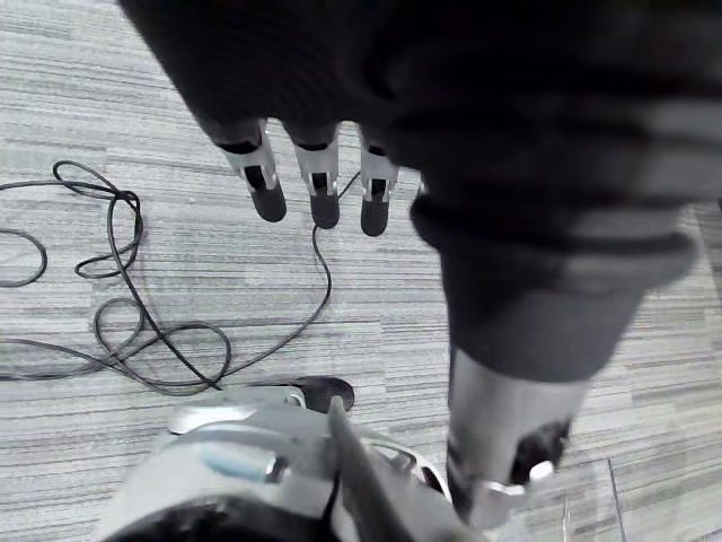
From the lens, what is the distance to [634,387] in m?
0.720

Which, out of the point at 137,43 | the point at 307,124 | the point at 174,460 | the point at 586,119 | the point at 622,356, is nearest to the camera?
the point at 586,119

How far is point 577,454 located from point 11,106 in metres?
1.104

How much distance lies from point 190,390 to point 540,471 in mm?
503

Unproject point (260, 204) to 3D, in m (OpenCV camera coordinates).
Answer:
(-0.056, -0.039, 0.173)

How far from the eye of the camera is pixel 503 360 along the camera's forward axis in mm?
77

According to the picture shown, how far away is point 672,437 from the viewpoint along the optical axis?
2.366 ft

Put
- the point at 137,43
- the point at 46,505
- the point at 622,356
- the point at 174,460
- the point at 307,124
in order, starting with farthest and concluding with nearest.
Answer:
the point at 622,356, the point at 137,43, the point at 46,505, the point at 174,460, the point at 307,124

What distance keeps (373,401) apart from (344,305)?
0.539 feet

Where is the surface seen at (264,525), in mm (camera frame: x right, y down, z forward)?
(-37, 86, 120)

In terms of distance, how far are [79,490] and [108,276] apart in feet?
0.911

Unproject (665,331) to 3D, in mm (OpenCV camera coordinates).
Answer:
(683, 114, 781)

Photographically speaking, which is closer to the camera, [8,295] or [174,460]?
[174,460]

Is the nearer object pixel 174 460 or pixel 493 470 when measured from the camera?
pixel 493 470

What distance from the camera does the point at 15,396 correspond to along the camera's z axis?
0.424 metres

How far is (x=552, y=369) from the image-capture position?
77 mm

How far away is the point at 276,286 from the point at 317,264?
76 mm

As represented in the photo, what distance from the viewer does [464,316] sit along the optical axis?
0.073 meters

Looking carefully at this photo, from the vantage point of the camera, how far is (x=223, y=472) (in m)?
0.137

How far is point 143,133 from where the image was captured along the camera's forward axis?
0.533m

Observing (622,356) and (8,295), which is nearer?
(8,295)

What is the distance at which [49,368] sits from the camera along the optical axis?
0.440 meters

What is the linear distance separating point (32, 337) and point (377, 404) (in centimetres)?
48.6
